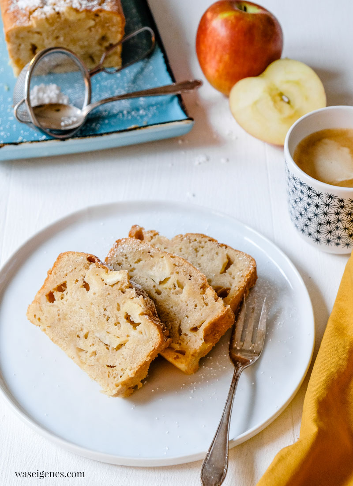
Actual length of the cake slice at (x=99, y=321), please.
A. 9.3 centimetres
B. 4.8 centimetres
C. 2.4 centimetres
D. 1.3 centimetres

A

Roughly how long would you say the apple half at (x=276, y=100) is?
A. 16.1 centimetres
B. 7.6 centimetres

B

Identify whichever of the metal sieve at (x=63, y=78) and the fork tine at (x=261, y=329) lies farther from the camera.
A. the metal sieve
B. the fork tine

A

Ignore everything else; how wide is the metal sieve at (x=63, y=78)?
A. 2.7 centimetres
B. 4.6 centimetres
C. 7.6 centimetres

C

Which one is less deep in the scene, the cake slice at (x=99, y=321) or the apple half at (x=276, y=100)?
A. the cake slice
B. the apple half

A

